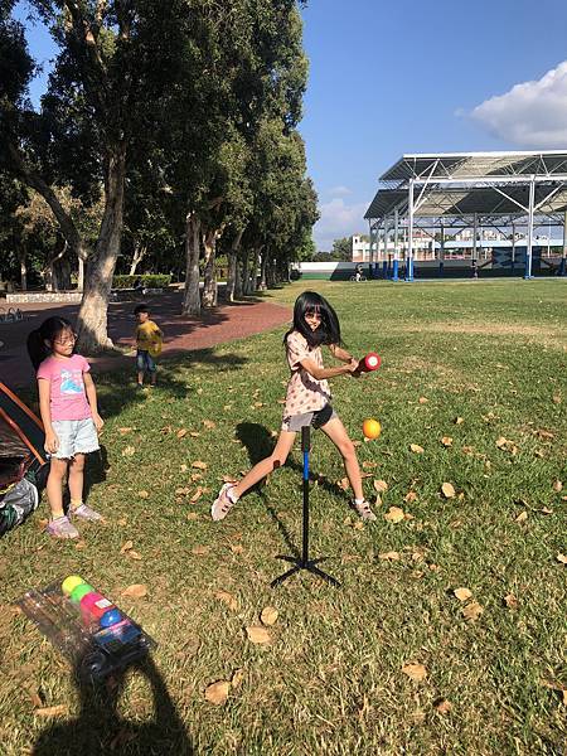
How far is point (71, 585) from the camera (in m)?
3.305
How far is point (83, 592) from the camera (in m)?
3.221
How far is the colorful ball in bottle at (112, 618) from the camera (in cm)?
299.4
